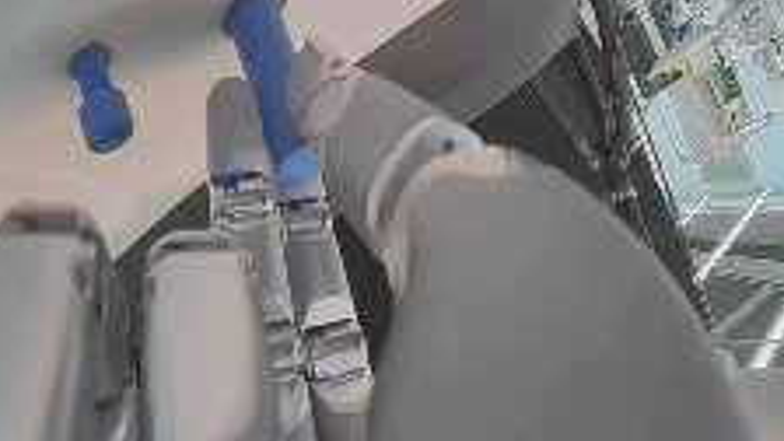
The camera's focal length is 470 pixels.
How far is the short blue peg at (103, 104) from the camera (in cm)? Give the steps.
True span ≈ 2.5 cm
Endpoints: (91, 44), (113, 153)
Span in the image = √((113 - 91)² + (153 - 44)²) = 111 px
Distance from the camera = focal length × true span / span in the image = 470 × 2.5 / 111 = 10.6 cm
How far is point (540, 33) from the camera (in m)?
0.434
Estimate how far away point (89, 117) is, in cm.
9.8
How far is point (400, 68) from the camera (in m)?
0.288
